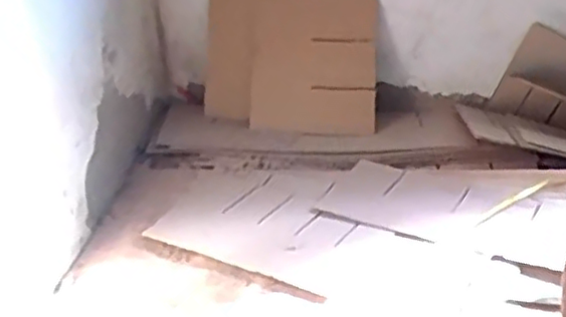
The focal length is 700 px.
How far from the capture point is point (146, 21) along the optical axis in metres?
1.09

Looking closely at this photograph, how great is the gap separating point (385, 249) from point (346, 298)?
0.09 m

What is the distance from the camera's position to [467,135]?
1084mm

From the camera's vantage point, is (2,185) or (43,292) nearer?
(2,185)

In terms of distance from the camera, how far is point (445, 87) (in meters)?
1.17

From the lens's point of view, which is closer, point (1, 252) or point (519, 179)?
point (1, 252)

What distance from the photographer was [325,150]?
3.562 feet

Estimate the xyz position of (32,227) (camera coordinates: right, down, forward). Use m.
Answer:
(-0.273, 0.075, 0.800)

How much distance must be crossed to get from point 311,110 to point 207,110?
166mm

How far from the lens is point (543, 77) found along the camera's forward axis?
1127 millimetres

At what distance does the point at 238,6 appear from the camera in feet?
3.68

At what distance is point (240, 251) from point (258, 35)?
413 mm

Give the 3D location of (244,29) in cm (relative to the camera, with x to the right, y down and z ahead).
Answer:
(-6.1, -20.6, 113.0)

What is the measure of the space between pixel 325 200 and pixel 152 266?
0.24m

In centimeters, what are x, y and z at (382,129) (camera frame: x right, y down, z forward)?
(16.0, -4.6, 112.1)

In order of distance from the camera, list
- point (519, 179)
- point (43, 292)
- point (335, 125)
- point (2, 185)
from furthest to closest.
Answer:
point (335, 125)
point (519, 179)
point (43, 292)
point (2, 185)

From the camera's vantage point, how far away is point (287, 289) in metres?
0.78

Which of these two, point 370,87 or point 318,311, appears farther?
point 370,87

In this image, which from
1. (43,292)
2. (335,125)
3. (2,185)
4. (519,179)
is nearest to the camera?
(2,185)

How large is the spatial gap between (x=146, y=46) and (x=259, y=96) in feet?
0.62

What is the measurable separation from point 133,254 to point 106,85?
9.78 inches

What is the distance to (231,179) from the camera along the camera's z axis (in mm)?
1016

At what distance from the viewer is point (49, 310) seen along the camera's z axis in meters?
0.81
